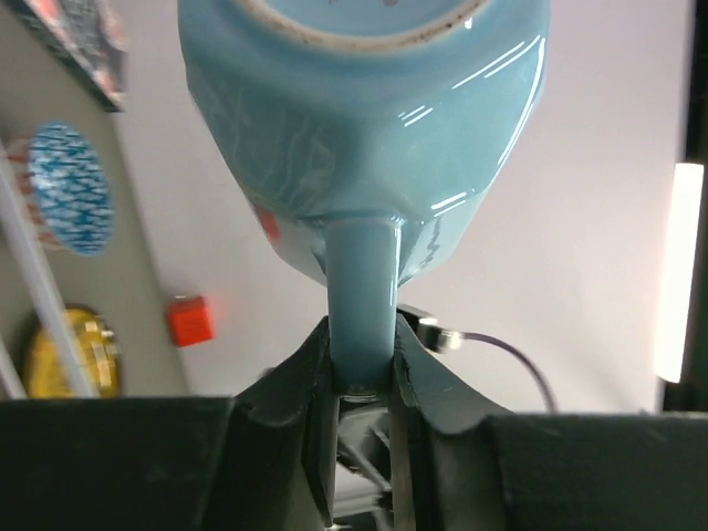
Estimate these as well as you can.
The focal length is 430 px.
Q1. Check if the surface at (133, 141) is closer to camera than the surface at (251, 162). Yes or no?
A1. No

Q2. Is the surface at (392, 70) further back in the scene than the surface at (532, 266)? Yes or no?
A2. No

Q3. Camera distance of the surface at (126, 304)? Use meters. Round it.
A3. About 0.56 metres

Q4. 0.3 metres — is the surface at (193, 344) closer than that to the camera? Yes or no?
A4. No

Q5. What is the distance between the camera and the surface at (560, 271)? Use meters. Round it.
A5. About 0.80 metres

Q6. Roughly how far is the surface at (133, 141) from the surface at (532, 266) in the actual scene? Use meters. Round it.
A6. About 0.70 metres

